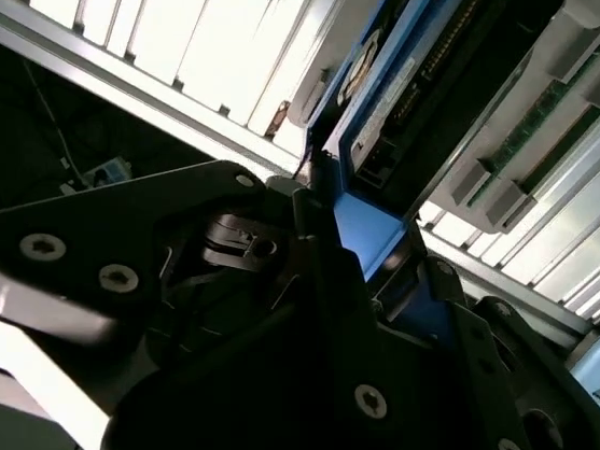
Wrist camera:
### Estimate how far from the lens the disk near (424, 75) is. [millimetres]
121 mm

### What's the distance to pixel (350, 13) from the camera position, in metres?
0.288 m

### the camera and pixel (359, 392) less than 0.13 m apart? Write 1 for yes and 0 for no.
1

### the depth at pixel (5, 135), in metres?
1.240 m

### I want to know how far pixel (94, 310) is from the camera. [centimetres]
6.4 cm

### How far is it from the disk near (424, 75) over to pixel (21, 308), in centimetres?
11.1 cm

